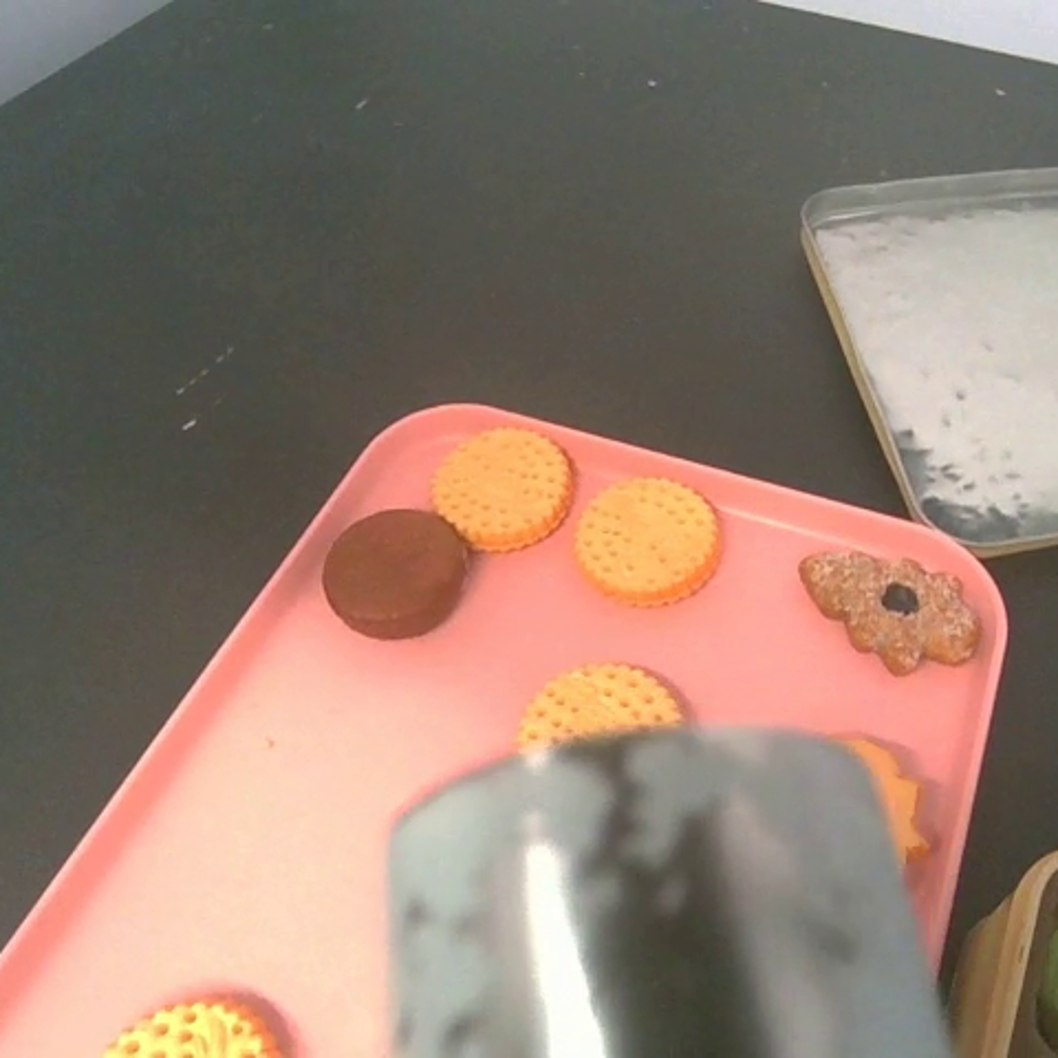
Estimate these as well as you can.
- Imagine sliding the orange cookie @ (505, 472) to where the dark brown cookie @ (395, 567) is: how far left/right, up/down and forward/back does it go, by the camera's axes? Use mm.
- 31 mm to the left, 31 mm down, 28 mm back
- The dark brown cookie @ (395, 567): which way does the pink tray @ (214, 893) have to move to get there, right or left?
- right
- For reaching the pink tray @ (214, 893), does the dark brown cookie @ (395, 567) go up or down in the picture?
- down
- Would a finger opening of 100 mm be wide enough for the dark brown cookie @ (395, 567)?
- yes
